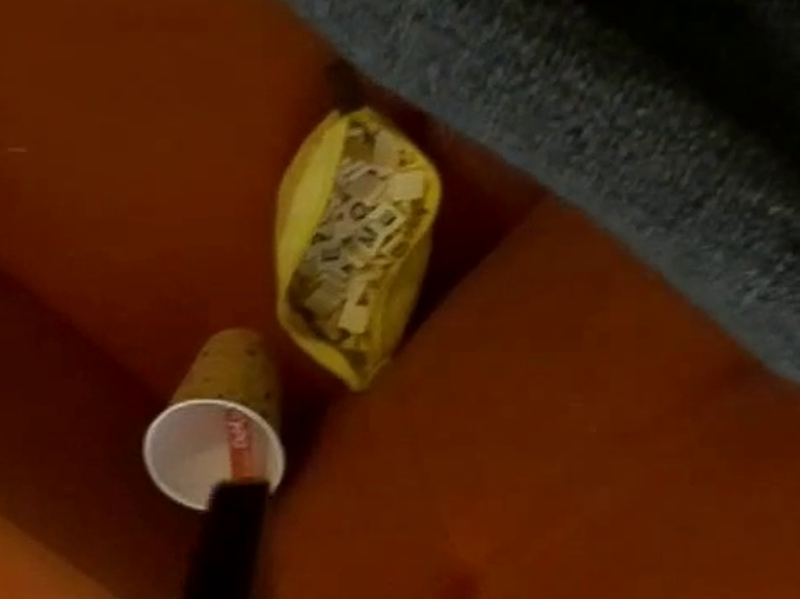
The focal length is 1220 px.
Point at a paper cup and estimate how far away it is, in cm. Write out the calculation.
Location: (216, 426)
Opposite edges: (150, 425), (278, 414)
Span in pixels = √((278 - 150)² + (425 - 414)²) = 128 px
Actual span ≈ 8.1 cm
Distance from the camera = focal length · actual span / span in pixels = 1220 · 8.1 / 128 = 77.2 cm
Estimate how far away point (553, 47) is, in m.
0.31
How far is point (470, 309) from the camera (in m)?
0.74
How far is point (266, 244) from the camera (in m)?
0.82
